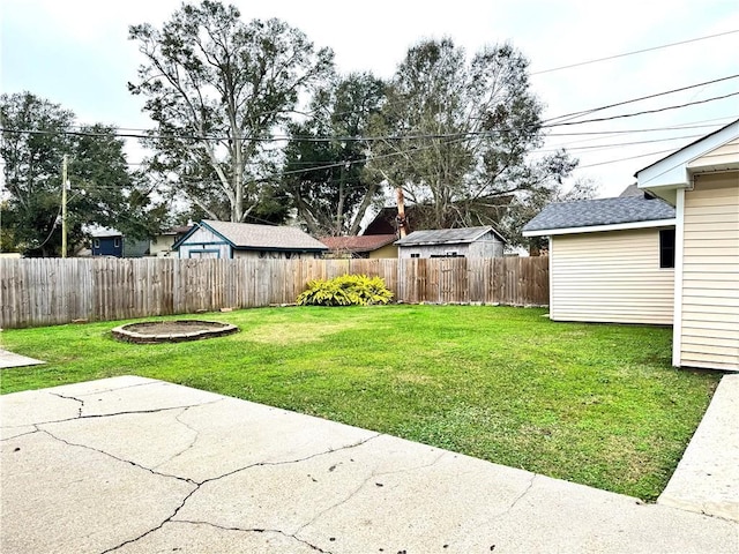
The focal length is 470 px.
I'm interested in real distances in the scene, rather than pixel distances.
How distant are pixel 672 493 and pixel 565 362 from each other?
345 cm

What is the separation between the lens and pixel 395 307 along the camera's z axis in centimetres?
1379

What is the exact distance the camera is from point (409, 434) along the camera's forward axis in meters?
3.35

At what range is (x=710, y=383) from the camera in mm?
4723

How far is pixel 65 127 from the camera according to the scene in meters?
30.1

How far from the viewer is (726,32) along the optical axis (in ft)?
34.0

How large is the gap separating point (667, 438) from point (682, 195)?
3.28 m

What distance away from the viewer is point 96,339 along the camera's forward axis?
25.6 ft

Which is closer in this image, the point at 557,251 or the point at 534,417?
the point at 534,417

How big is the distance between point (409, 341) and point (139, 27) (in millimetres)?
28340

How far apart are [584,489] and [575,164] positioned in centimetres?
2365

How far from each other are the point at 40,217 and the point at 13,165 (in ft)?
13.5

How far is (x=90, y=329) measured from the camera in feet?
29.8

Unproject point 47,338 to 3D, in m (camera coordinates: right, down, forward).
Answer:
(-5.38, 1.03, 7.89)

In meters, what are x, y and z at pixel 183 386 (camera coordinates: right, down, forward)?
(-1.90, 1.11, 4.79)

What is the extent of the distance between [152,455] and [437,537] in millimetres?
1895

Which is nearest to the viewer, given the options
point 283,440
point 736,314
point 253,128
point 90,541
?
point 90,541

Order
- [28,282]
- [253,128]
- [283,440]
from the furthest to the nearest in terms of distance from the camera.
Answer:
[253,128], [28,282], [283,440]

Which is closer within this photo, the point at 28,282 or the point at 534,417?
the point at 534,417

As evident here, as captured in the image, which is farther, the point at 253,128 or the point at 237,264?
the point at 253,128

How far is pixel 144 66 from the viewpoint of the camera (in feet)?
92.0

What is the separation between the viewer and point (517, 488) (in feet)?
8.14

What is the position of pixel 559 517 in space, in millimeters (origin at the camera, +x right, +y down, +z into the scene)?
(878, 1113, 2178)
